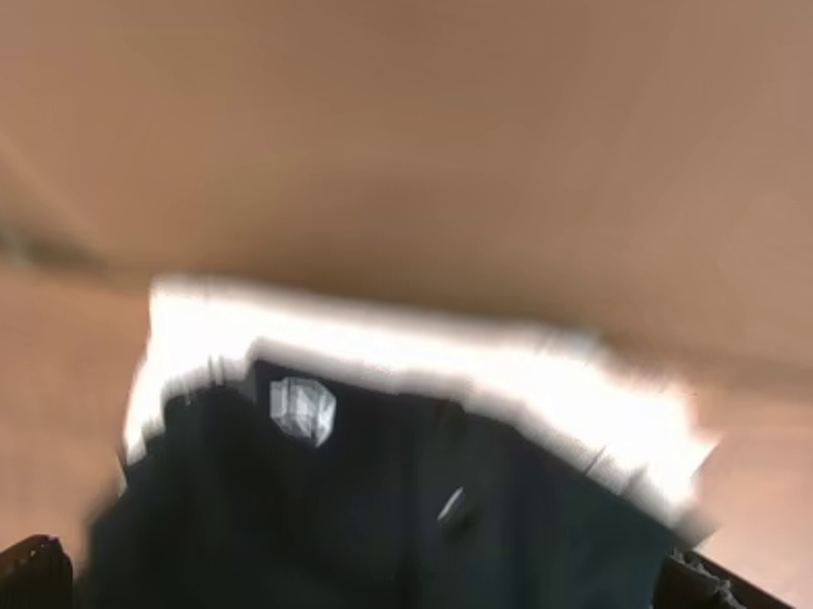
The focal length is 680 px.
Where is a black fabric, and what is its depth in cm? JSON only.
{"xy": [289, 591], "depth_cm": 21.8}
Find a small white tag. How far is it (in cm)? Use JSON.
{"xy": [303, 404], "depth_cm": 27.1}
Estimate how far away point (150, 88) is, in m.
0.273
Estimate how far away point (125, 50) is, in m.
0.256
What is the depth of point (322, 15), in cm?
22.0
